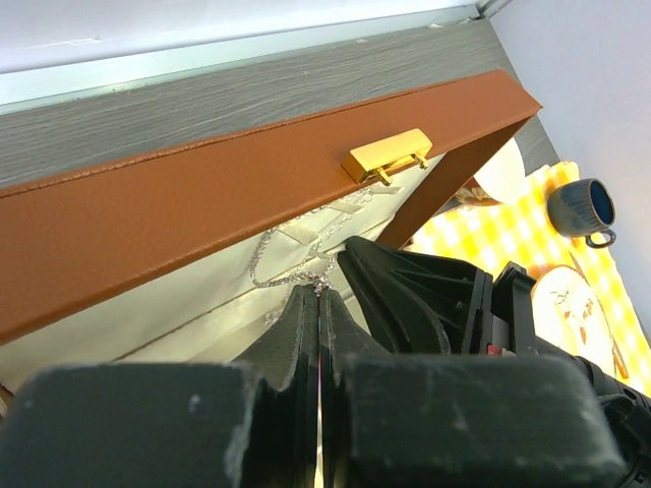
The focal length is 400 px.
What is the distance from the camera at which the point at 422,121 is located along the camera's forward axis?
15.0 centimetres

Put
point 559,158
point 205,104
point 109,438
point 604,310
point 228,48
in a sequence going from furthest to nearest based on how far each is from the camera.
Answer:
point 559,158 > point 604,310 > point 228,48 > point 205,104 > point 109,438

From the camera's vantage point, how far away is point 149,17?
12.22 inches

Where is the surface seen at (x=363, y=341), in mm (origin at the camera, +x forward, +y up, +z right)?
(91, -22, 9)

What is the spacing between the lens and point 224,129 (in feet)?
1.126

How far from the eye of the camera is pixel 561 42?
2.095 feet

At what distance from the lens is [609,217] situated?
1.925 ft

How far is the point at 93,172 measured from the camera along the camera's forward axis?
100 millimetres

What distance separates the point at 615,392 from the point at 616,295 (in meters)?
0.601

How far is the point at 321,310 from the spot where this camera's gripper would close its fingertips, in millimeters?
35

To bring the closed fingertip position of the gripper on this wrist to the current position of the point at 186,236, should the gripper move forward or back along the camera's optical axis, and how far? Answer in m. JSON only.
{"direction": "back", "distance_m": 0.050}

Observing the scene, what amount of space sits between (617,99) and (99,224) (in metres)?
0.764

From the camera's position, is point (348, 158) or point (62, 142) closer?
point (348, 158)

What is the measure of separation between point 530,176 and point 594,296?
19.9 cm

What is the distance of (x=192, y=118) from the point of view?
0.329 metres

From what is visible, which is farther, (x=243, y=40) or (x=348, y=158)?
(x=243, y=40)

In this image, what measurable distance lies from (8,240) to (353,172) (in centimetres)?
8.8

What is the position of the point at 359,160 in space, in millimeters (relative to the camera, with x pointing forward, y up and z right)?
(119, 26, 10)

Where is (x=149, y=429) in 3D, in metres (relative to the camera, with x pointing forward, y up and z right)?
(0.031, -0.014, -0.014)

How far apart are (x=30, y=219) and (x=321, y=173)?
2.95 inches

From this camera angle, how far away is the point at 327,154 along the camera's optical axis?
0.127 meters

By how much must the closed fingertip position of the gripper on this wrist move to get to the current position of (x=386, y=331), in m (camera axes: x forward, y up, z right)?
(0.058, -0.026, 0.034)

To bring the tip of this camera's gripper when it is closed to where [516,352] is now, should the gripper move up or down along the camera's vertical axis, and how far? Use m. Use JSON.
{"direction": "down", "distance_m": 0.025}

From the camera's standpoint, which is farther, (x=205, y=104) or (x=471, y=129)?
(x=205, y=104)

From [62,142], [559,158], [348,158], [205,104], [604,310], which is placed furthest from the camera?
[559,158]

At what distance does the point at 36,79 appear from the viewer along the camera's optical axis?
0.278 m

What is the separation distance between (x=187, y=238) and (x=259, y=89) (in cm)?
31.2
